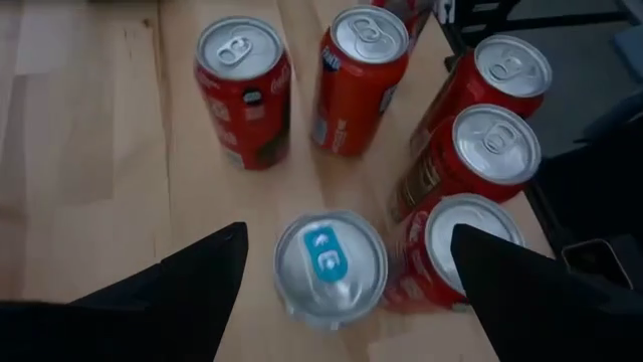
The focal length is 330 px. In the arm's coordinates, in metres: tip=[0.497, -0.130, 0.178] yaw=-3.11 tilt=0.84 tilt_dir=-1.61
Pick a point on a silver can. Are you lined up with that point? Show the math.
Silver can: pixel (332, 265)
Where the gripper would land, going straight down: (340, 269)
Gap right in the picture ≈ -0.004 m
Gap up in the picture ≈ 0.001 m
Picture right, in the arm's axes = (cos(yaw), sin(yaw)) = (cos(-3.11), sin(-3.11)) = (-1.000, -0.032)
Picture up, in the arm's axes = (-sin(yaw), cos(yaw)) = (0.032, -1.000)
Move = gap right * picture right + gap up * picture up = -0.004 * (-1.000, -0.032) + 0.001 * (0.032, -1.000) = (0.004, -0.001) m
Goal = tip + move = (0.497, -0.130) + (0.004, -0.001) = (0.501, -0.131) m
Length of the move = sqrt(0.004^2 + (-0.001)^2) = 0.004 m
Lined up (within 0.02 m)? 0.004 < 0.02, so yes
